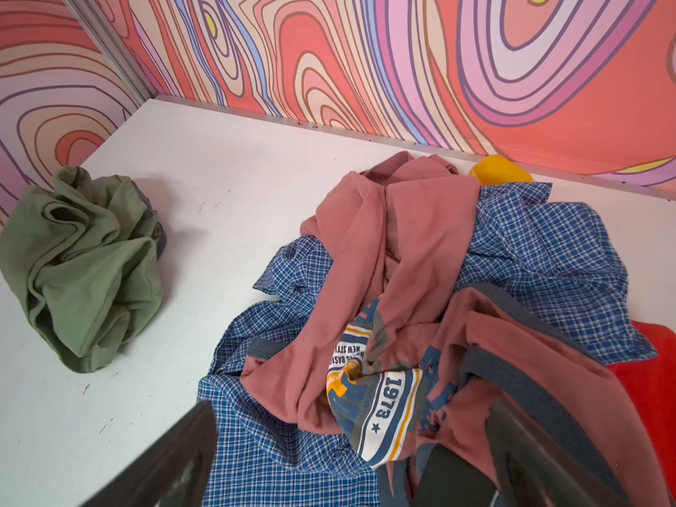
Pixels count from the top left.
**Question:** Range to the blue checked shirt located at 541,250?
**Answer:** 22.2 cm

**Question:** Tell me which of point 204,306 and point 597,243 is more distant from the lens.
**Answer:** point 204,306

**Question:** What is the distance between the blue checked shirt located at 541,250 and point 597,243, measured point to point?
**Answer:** 3.5 cm

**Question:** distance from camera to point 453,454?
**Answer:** 17.2 cm

